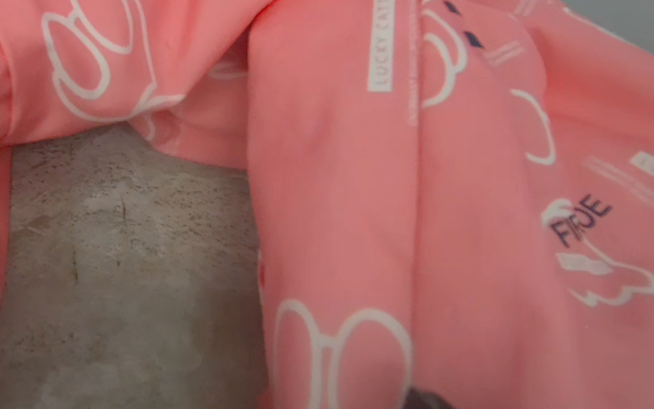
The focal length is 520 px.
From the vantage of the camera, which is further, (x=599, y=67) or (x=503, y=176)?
(x=599, y=67)

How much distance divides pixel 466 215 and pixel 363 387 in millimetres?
43

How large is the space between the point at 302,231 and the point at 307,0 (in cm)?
7.2

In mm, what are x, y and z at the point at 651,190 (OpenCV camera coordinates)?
(93, -7, 197)

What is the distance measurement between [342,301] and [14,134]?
0.087 m

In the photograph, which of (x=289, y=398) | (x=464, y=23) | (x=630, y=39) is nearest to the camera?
(x=289, y=398)

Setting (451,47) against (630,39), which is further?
(630,39)

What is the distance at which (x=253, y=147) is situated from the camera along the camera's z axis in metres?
0.154

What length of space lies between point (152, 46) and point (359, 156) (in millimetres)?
63

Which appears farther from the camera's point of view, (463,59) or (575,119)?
(575,119)

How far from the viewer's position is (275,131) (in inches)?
5.82

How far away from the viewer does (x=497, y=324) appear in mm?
124

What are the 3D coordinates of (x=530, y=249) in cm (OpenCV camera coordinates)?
(3.9, 0.7, 12.9)

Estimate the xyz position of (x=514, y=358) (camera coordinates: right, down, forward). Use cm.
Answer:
(3.3, 2.7, 12.1)

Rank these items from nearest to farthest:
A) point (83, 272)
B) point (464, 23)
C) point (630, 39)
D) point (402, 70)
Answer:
point (402, 70), point (83, 272), point (464, 23), point (630, 39)

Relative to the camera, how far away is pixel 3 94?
0.332 feet

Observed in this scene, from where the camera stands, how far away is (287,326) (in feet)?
0.412

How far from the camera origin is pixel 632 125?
211 millimetres

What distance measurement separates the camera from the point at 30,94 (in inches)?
4.26

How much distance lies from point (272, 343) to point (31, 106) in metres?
0.080

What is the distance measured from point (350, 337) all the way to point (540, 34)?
14.4 centimetres

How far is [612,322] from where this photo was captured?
0.541ft

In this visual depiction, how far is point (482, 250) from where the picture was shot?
0.129 metres
